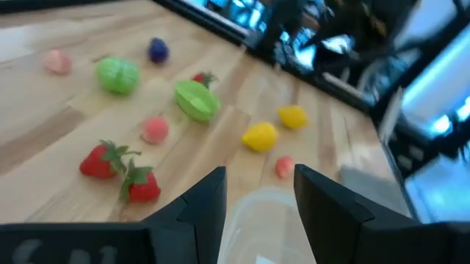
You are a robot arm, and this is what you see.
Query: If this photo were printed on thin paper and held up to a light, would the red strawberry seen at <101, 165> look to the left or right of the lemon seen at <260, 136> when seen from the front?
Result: left
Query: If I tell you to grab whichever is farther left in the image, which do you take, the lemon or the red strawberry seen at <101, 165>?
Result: the red strawberry
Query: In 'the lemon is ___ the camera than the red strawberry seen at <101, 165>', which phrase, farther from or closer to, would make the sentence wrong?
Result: closer to
